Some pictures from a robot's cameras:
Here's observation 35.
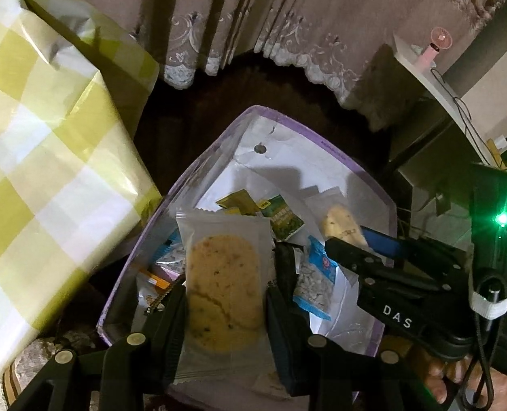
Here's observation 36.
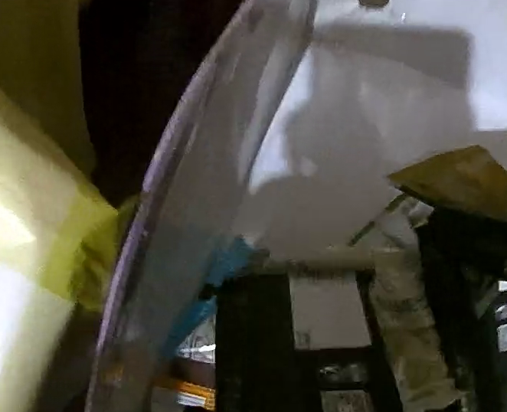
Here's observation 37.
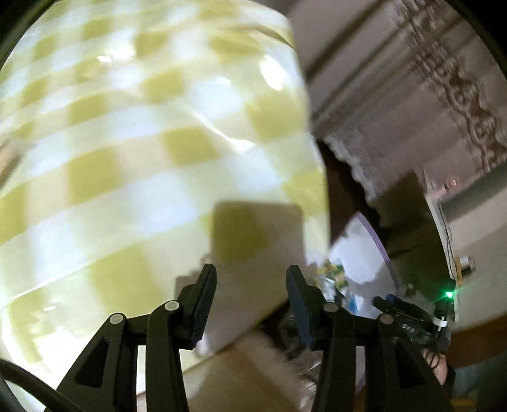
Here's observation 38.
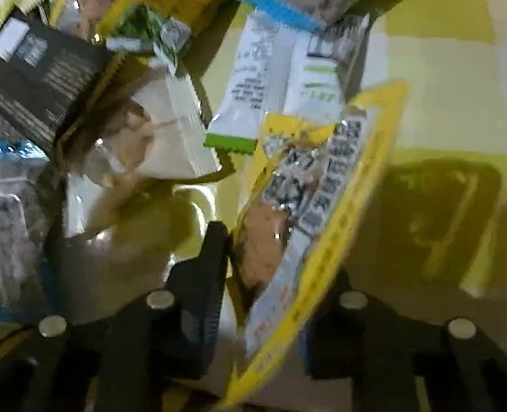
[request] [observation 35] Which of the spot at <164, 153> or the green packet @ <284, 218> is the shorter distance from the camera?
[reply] The green packet @ <284, 218>.
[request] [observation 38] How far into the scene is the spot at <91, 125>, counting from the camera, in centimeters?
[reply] Around 15.9 cm.
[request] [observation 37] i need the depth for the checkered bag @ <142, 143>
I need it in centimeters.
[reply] About 18.0 cm.
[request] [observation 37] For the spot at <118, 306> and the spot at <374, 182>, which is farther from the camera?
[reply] The spot at <374, 182> lies farther out.
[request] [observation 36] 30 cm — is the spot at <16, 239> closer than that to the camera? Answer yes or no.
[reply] yes
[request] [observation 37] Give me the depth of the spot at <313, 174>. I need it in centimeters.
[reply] 24.3 cm, roughly.
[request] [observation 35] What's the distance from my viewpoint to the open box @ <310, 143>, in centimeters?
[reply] Estimated at 32.8 cm.
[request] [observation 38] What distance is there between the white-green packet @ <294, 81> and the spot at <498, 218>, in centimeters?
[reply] Roughly 10.8 cm in a straight line.
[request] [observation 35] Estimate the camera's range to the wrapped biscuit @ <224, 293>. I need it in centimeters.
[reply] The wrapped biscuit @ <224, 293> sits about 10.7 cm away.
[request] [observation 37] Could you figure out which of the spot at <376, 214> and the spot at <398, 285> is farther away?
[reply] The spot at <376, 214> is further away.
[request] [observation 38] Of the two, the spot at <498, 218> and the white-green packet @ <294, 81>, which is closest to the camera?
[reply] The spot at <498, 218>, by the look of it.
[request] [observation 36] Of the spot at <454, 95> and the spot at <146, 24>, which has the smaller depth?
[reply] Closer: the spot at <454, 95>
